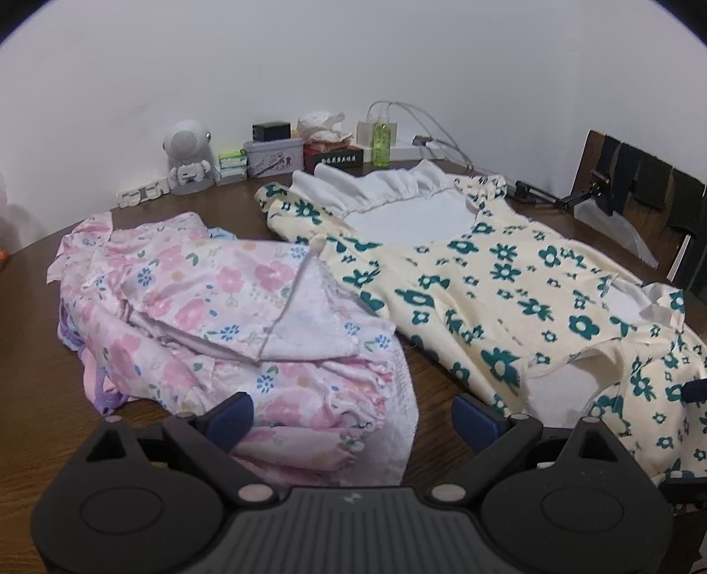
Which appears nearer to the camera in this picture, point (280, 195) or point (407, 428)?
point (407, 428)

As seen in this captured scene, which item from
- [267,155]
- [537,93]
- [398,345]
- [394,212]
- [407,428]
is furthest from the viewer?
[537,93]

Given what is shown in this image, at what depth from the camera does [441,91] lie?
62.7 cm

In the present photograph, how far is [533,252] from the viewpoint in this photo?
0.313 m

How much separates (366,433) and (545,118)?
46.30 inches

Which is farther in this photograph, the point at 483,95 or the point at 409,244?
the point at 483,95

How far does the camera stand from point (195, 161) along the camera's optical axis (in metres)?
0.481

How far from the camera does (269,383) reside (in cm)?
14.3

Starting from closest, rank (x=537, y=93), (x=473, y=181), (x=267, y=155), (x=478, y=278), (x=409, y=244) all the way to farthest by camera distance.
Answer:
(x=478, y=278)
(x=409, y=244)
(x=473, y=181)
(x=267, y=155)
(x=537, y=93)

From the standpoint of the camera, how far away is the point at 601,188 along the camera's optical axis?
45.6cm

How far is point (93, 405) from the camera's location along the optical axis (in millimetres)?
164

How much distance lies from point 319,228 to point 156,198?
15.49 inches

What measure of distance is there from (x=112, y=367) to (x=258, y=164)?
0.476 m

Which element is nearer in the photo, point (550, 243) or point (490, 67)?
point (550, 243)

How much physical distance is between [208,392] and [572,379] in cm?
22.1

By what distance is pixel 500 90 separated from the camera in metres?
0.682

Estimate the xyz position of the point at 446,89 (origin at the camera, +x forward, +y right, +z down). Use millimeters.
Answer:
(628, 228, -553)

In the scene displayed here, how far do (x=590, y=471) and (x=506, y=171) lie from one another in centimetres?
103.8

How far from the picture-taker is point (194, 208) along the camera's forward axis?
42.9 cm

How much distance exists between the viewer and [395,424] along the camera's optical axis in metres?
0.161

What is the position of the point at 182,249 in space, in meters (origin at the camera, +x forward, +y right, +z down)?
(0.166, -0.095, -0.040)

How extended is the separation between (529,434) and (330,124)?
2.005 feet

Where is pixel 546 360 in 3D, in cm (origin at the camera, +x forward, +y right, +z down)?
(19.9, 13.6, 2.9)
